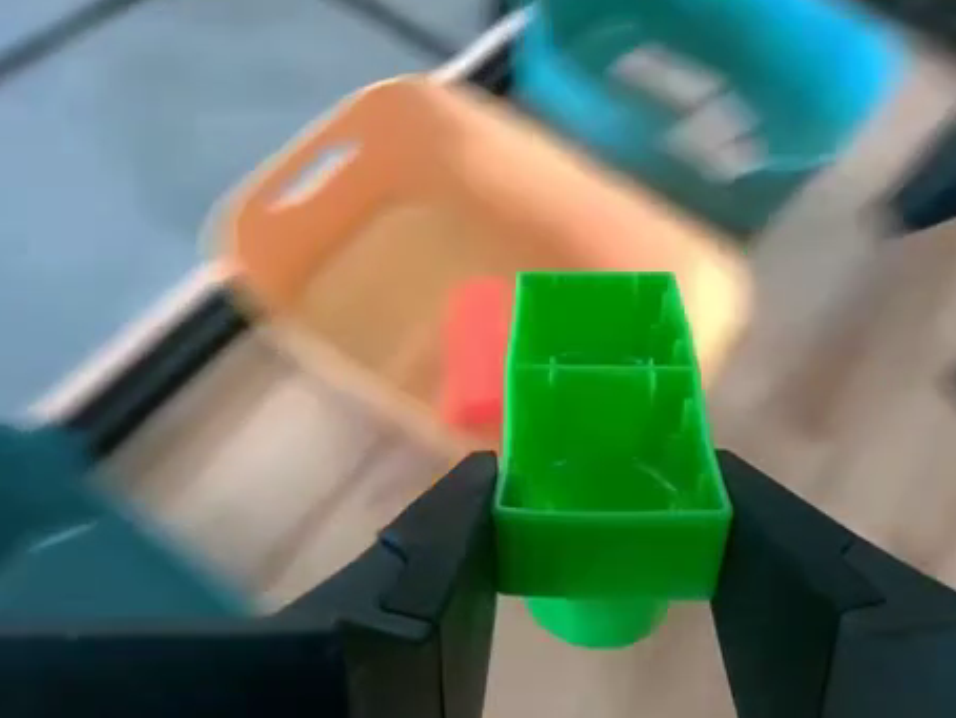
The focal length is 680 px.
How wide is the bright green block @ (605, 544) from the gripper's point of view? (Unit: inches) Approximately 1.2 inches
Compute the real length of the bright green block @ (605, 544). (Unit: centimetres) Approximately 6.0 centimetres
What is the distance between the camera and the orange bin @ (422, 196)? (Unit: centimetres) Approximately 38.1 centimetres
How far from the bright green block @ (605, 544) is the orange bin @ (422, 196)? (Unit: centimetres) Approximately 32.7 centimetres
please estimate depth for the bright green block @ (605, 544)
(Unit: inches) Approximately 3.4 inches
